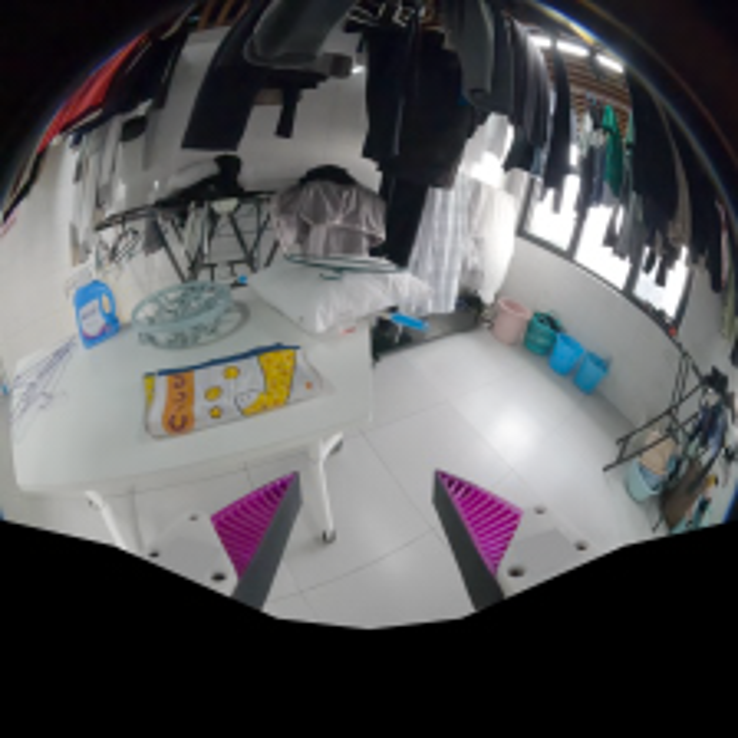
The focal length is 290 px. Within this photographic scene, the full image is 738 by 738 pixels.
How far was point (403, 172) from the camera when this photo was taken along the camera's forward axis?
1198 millimetres

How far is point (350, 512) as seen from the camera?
116.2cm

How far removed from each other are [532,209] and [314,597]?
4113 millimetres

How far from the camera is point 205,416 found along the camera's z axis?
1.442ft

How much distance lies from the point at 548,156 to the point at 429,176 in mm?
641

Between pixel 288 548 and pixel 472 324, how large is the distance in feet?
8.877

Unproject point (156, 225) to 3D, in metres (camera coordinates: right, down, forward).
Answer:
(-1.026, -0.686, 0.960)

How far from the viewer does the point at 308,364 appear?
61.5 centimetres

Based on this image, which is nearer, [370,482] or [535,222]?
[370,482]

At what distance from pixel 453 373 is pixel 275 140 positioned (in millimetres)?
2139

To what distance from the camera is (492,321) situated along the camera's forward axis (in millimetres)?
3031

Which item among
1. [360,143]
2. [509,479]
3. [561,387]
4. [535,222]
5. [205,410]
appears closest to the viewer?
[205,410]

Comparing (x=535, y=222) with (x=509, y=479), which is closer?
(x=509, y=479)

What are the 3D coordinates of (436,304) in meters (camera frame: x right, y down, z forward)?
(0.506, -0.476, 2.100)

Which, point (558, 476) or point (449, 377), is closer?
point (558, 476)

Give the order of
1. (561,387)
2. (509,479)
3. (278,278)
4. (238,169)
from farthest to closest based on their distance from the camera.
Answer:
1. (561,387)
2. (509,479)
3. (238,169)
4. (278,278)

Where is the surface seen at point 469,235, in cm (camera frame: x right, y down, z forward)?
(78.8, -104.1, 200.6)

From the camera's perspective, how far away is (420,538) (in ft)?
3.567

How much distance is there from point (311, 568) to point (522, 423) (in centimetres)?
168.3

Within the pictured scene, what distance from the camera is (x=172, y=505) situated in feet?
3.194

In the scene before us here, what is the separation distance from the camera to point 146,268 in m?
1.408

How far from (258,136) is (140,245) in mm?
964

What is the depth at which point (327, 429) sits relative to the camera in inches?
19.64
